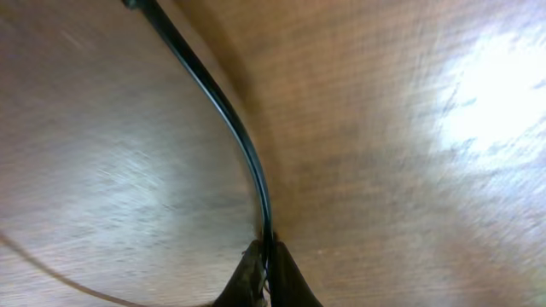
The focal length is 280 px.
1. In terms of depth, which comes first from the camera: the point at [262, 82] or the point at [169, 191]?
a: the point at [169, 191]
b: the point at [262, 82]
b: the point at [262, 82]
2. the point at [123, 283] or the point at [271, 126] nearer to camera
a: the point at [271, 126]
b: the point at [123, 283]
a: the point at [271, 126]
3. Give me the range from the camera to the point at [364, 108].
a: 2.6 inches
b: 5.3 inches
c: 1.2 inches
a: 2.6 inches
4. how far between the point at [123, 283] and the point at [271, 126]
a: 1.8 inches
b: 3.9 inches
b: 3.9 inches
